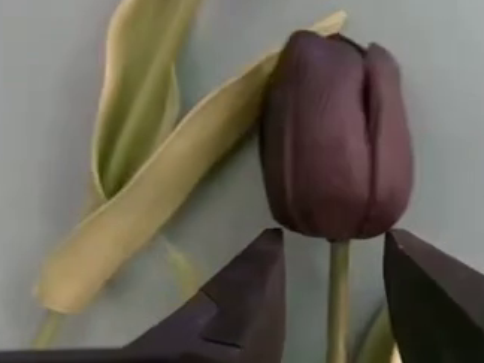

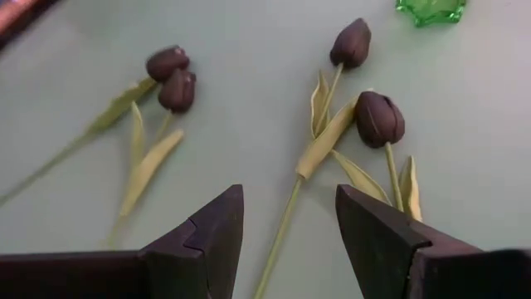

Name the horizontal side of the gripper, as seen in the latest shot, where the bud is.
right
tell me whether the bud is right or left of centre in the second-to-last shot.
right
